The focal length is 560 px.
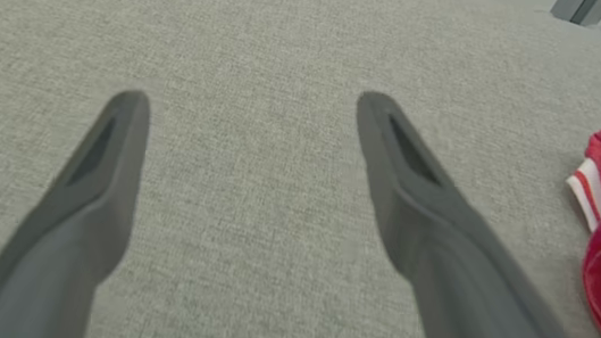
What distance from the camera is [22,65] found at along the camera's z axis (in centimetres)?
23.3

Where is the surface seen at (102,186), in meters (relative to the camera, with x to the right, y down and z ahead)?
(-0.028, 0.002, 0.080)

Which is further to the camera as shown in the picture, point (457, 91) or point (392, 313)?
point (457, 91)

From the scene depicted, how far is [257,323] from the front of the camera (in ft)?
0.608

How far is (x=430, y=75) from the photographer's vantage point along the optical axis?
0.981ft

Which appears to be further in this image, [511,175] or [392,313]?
[511,175]

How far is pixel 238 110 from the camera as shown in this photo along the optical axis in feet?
0.802

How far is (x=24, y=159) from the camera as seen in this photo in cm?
20.2

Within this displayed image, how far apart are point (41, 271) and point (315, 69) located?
22.1 cm

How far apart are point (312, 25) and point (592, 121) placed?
16.0cm

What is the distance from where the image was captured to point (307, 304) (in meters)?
0.193

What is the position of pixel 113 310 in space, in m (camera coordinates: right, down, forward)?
(-0.058, 0.043, 0.177)

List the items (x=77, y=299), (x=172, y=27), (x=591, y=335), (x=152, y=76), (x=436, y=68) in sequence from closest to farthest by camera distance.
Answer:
(x=77, y=299), (x=591, y=335), (x=152, y=76), (x=172, y=27), (x=436, y=68)

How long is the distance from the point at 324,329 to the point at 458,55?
19.6 centimetres

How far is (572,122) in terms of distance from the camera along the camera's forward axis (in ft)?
0.984

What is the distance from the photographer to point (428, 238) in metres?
0.078

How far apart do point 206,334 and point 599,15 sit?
2.320ft

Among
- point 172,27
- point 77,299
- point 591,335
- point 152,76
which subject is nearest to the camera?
point 77,299

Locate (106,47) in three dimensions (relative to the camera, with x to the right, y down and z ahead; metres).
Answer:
(-0.092, -0.057, 0.253)

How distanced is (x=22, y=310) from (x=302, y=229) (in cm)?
15.0

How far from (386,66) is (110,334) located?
0.627 feet

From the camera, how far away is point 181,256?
19.3cm

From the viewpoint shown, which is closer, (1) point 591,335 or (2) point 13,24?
(1) point 591,335
